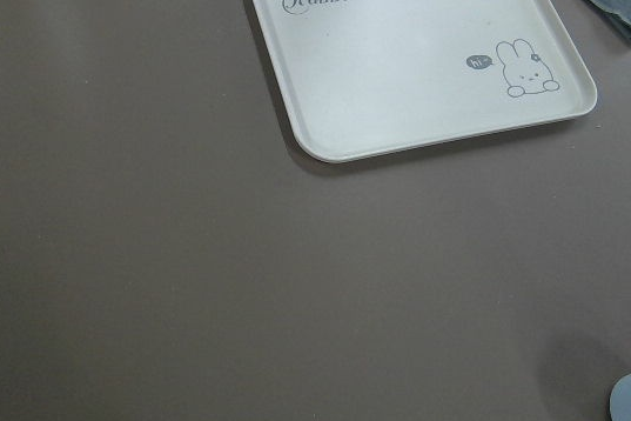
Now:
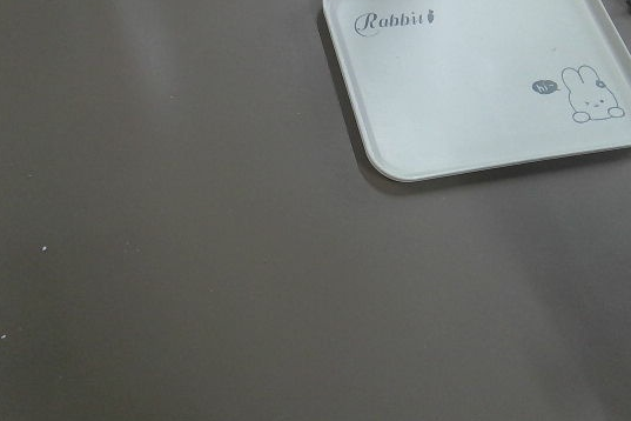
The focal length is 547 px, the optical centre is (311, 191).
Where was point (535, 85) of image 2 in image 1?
[469, 60]
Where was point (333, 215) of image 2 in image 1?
[260, 200]
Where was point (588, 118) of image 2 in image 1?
[522, 92]
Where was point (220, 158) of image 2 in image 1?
[139, 144]
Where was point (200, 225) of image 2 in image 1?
[118, 215]
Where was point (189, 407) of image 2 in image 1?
[107, 406]
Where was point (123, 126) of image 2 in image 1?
[34, 114]
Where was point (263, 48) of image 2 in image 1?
[186, 28]
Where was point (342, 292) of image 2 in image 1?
[270, 278]
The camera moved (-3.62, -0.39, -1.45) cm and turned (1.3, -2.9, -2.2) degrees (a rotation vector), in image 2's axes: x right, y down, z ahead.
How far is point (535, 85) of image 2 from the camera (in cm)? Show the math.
In image 1: (469, 60)
Lens distortion: small
Without the rotation = (469, 60) rotated by (-1.3, 2.9, 2.2) degrees = (503, 78)
Parallax in x = 503 − 535 = -32 px
Pixels from centre = 503 − 311 = 192 px
Depth = (focal length × move right − pixels from centre × move ahead) ÷ parallax = (547 × (-3.62) − 192 × (-1.45)) ÷ (-32) = (-1980.14 − (-278.4)) ÷ (-32) = -1701.74 ÷ (-32) = 53.2 cm
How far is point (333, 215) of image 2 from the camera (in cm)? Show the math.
In image 1: (260, 200)
Lens distortion: small
Without the rotation = (260, 200) rotated by (-1.3, 2.9, 2.2) degrees = (287, 211)
Parallax in x = 287 − 333 = -46 px
Pixels from centre = 287 − 311 = -24 px
Depth = (focal length × move right − pixels from centre × move ahead) ÷ parallax = (547 × (-3.62) − (-24) × (-1.45)) ÷ (-46) = (-1980.14 − 34.8) ÷ (-46) = -2014.94 ÷ (-46) = 43.8 cm
